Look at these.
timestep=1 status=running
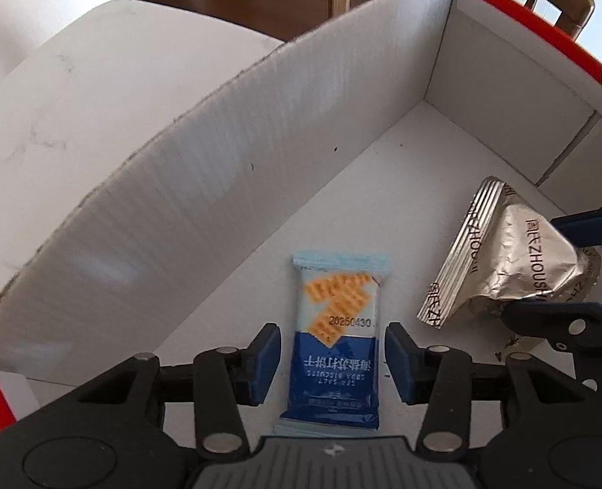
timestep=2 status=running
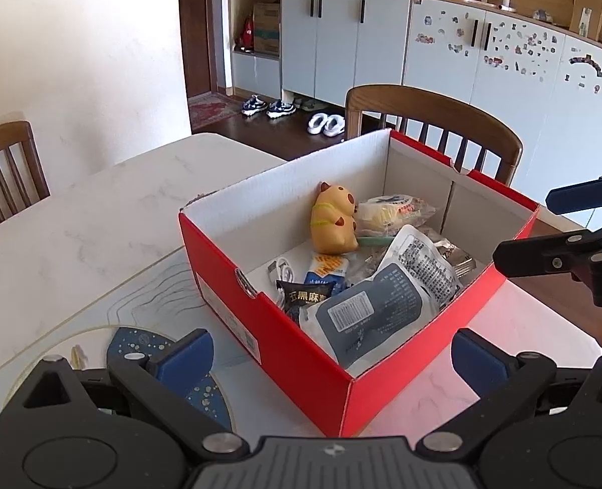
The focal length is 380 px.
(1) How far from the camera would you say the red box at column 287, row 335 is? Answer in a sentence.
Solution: Its depth is about 22.8 centimetres.
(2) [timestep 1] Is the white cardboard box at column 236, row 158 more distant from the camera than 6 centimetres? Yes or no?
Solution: yes
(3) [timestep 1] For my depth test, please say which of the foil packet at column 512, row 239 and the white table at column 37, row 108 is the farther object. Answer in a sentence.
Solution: That would be the white table.
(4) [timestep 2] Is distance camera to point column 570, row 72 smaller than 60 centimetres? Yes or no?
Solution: no
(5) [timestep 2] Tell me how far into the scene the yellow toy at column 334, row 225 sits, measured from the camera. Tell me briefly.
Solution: 37.9 centimetres.
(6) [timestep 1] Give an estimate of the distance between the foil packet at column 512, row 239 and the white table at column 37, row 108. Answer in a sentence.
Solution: That's roughly 38.8 centimetres.
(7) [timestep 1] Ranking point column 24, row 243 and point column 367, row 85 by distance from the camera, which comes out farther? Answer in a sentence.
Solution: That's point column 24, row 243.
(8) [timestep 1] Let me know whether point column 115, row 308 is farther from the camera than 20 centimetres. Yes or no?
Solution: no
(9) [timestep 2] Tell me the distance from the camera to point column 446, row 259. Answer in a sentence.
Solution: Its depth is about 36.0 centimetres.
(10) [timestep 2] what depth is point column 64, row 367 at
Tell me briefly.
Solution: Depth: 8.3 centimetres.
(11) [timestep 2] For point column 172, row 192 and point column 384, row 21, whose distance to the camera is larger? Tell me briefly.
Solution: Looks like point column 384, row 21.
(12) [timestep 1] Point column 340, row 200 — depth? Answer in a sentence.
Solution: Its depth is about 21.3 centimetres.
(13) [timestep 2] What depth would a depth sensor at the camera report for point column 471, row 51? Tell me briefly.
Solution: Approximately 154.0 centimetres.
